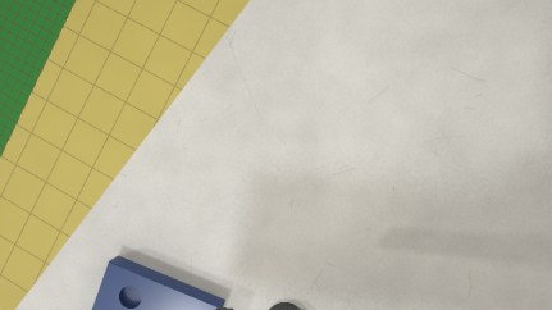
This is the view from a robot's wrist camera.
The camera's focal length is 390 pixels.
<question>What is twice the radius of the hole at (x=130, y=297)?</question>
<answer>1.0 centimetres</answer>
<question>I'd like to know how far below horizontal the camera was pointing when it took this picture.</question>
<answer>88 deg</answer>
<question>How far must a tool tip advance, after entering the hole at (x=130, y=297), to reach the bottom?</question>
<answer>0.4 centimetres</answer>
